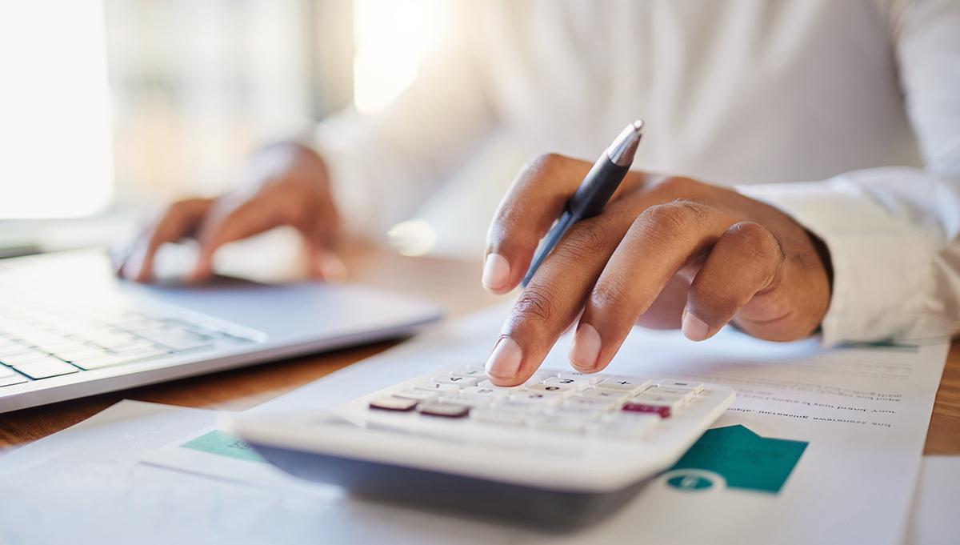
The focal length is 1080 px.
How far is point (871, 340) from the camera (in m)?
0.54
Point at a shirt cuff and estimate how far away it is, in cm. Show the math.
Pixel: (859, 256)
Edges: (806, 183), (909, 327)
Size in pixels = √((909 − 806)² + (327 − 183)²) = 177 px
True size ≈ 8.9 cm
Depth = focal length × true size / size in pixels = 1080 × 8.9 / 177 = 54.3 cm
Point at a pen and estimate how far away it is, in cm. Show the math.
Pixel: (591, 190)
Edges: (522, 282), (642, 121)
Size in pixels = √((642 − 522)² + (282 − 121)²) = 201 px
True size ≈ 8.6 cm
Depth = focal length × true size / size in pixels = 1080 × 8.6 / 201 = 46.2 cm
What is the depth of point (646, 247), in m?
0.42
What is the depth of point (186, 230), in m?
0.73
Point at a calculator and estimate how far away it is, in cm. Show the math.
Pixel: (495, 442)
Edges: (238, 434), (730, 403)
Size in pixels = √((730 − 238)² + (434 − 403)²) = 493 px
True size ≈ 15.1 cm
Depth = focal length × true size / size in pixels = 1080 × 15.1 / 493 = 33.1 cm
